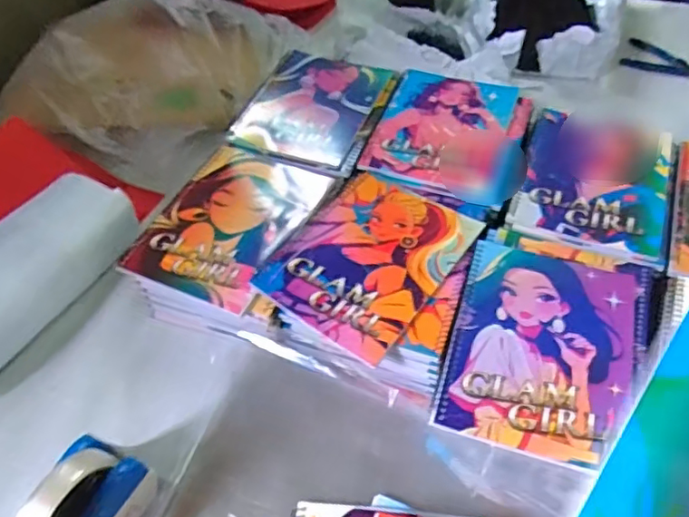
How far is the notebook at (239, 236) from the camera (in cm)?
60.8
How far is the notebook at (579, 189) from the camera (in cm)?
62.6
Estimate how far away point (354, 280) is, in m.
0.56
